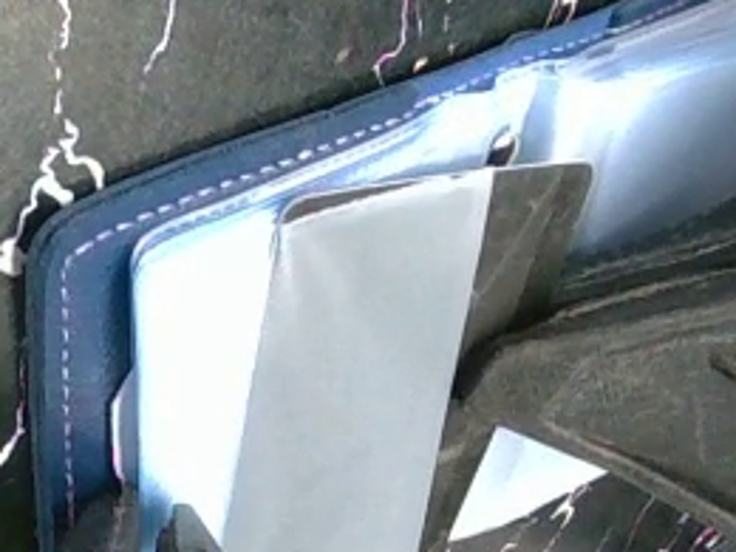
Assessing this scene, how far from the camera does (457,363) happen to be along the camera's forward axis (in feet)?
0.573

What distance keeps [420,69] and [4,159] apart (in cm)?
6.4

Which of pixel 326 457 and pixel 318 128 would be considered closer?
pixel 318 128

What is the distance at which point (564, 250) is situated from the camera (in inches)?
6.91

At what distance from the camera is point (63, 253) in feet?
0.378

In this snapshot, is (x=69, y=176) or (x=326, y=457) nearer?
(x=69, y=176)

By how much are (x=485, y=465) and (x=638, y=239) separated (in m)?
0.049

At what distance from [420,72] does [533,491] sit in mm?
111

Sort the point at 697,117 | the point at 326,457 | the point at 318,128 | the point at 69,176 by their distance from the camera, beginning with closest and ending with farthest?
the point at 69,176
the point at 318,128
the point at 326,457
the point at 697,117

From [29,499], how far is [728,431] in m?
0.107

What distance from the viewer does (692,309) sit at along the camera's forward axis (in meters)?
0.167

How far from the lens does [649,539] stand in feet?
1.211

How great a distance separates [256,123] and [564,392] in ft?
0.230

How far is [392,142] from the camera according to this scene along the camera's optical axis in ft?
0.475

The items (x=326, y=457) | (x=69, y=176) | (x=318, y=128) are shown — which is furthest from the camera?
(x=326, y=457)

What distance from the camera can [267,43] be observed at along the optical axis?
0.127 metres

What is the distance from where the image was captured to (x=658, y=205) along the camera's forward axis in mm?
196

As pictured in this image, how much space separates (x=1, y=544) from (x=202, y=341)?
0.037 m

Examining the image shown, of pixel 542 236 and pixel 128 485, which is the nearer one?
pixel 128 485

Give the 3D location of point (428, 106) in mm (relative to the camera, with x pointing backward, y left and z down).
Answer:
(-149, -7, -22)

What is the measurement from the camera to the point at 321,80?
0.451 feet

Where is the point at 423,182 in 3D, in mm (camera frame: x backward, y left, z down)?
(-147, -7, -12)

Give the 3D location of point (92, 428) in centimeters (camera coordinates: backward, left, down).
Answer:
(-12.9, 3.3, 1.8)
